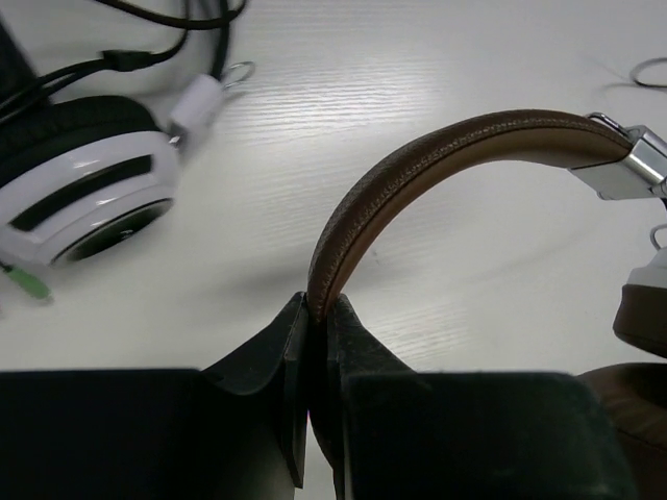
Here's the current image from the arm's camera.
From the look of it, point (x=287, y=80) is 280 mm from the camera.
Between the white headset @ (x=89, y=199) and the brown headband @ (x=447, y=141), the nearer to the camera turns out to be the brown headband.
Depth comparison of point (x=543, y=44) and point (x=18, y=144): the farther is point (x=543, y=44).
The straight-line distance between the white headset @ (x=89, y=199) and point (x=543, y=44) is 357 mm.
Point (x=575, y=94) sits deeper in the scene than point (x=335, y=118), by 57 mm.
The direct distance between the brown headband @ (x=447, y=141) and point (x=575, y=94) works out to 301 mm.
Point (x=168, y=295) is at a depth of 267 mm.
The camera sees point (x=537, y=484) at a depth of 29 mm.
